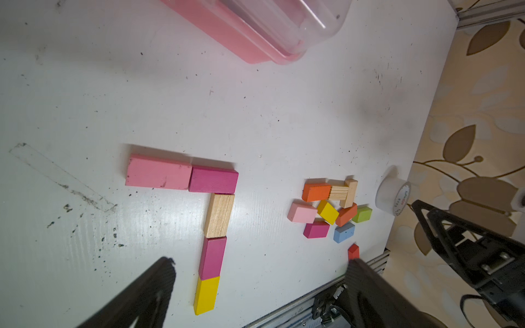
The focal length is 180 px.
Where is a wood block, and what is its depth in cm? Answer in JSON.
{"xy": [221, 202], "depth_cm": 24.6}
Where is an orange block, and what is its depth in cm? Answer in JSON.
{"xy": [316, 192], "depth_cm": 34.3}
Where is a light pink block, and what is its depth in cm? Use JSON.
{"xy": [301, 213], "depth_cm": 33.7}
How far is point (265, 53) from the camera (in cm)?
16.6
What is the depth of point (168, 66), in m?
0.188
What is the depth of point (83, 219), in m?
0.183
